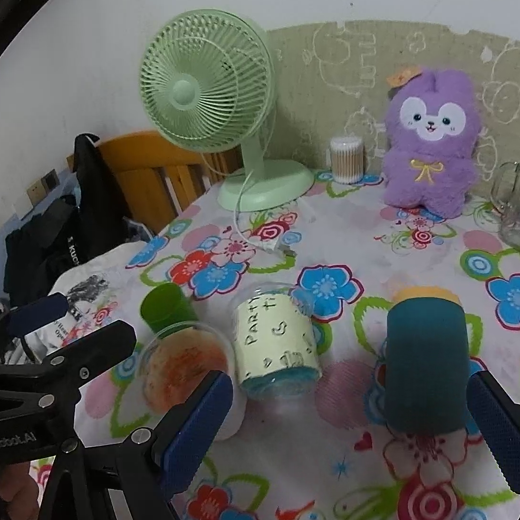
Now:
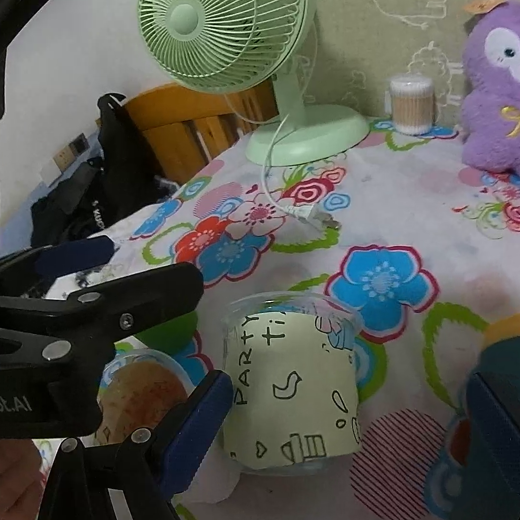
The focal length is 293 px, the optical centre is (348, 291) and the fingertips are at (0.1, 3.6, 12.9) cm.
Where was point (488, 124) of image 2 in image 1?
[401, 173]
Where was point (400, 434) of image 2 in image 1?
[345, 374]
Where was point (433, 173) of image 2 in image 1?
[361, 213]
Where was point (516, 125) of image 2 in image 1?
[420, 172]
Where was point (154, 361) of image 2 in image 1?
[190, 330]
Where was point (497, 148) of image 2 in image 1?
[407, 190]
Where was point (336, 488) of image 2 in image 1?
[307, 413]
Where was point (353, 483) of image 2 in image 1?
[318, 408]
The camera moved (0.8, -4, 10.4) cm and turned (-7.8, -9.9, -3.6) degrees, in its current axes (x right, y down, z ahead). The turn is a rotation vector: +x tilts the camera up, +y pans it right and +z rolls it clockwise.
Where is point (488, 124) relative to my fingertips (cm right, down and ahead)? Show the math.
Same point in image 1: (401, 173)
Lens distortion: too large to triangulate
Estimated depth ~ 23.4 cm
Right of the camera ~ 14.0 cm
Down from the camera ~ -16.8 cm
From the fingertips = (right, down, depth) - fingertips = (14.0, -16.8, 23.4) - (0.1, 3.6, 12.9) = (13.9, -20.4, 10.5) cm
Between the fingers? no
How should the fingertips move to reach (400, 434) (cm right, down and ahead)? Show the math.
Same point in image 1: (345, 374)
Lens distortion: too large to triangulate
Estimated depth ~ 14.5 cm
Right of the camera ~ 2.8 cm
Down from the camera ~ 7.8 cm
From the fingertips = (right, down, depth) - fingertips = (2.8, 7.8, 14.5) - (0.1, 3.6, 12.9) = (2.7, 4.2, 1.6) cm
Between the fingers? no
